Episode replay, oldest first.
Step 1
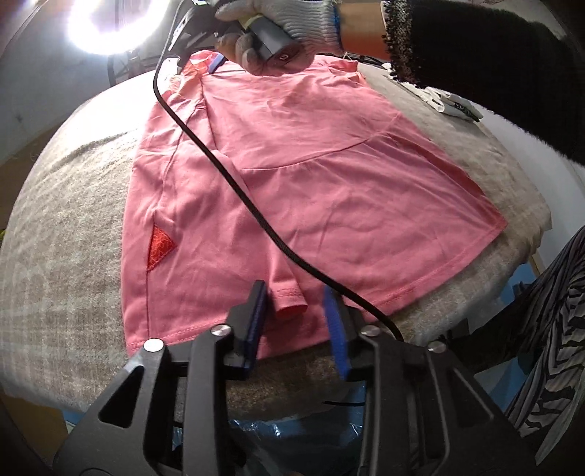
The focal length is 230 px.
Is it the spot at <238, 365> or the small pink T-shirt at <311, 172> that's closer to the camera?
The spot at <238, 365>

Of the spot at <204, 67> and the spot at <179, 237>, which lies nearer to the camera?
The spot at <179, 237>

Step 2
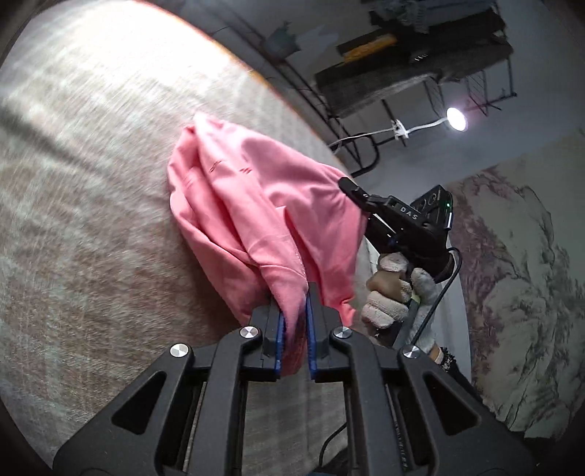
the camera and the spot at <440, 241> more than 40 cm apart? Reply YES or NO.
NO

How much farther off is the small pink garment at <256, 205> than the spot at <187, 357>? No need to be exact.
7 cm

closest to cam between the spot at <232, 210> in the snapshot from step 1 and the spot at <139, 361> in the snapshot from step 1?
The spot at <139, 361> in the snapshot from step 1

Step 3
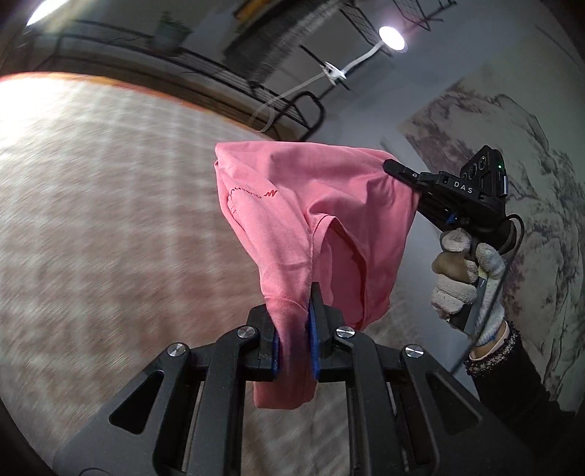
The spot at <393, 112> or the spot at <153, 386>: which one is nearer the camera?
The spot at <153, 386>

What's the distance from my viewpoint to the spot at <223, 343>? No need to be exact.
7 cm

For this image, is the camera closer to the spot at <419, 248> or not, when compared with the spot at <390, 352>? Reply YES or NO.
NO

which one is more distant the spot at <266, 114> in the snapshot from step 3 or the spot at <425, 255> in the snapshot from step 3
The spot at <266, 114> in the snapshot from step 3

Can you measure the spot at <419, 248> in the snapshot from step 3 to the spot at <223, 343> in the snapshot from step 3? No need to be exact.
118 cm

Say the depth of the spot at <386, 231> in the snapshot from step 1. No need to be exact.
16 cm

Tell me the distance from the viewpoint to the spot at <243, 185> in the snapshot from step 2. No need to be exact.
13 cm

